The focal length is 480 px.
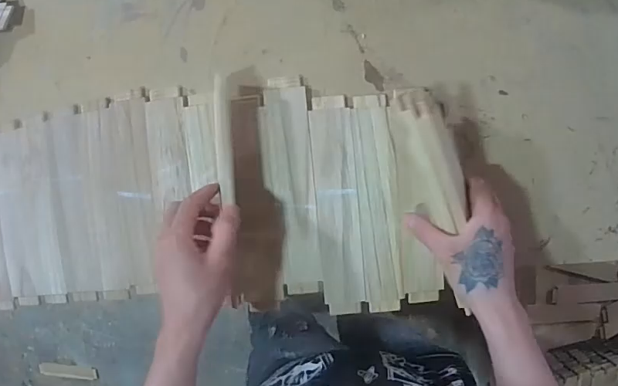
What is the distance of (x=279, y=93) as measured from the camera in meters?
0.514

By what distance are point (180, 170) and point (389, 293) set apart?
27.3 cm

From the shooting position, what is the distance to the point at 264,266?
0.523 m

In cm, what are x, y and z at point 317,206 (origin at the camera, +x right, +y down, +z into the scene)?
(1.0, 1.5, 51.9)

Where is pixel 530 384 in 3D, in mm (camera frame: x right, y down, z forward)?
(201, 168, 368)

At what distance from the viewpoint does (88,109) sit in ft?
1.711

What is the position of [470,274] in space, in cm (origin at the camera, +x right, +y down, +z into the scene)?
(15.0, 7.4, 41.7)

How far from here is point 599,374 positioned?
1.055 m

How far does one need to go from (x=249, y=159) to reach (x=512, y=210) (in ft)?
1.024

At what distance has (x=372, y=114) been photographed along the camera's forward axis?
517 millimetres

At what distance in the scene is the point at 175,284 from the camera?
421 mm

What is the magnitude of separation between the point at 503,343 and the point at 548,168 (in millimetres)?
241

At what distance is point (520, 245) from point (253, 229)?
317mm

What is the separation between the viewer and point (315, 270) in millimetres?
525

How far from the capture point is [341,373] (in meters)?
0.516

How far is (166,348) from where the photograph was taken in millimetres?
403
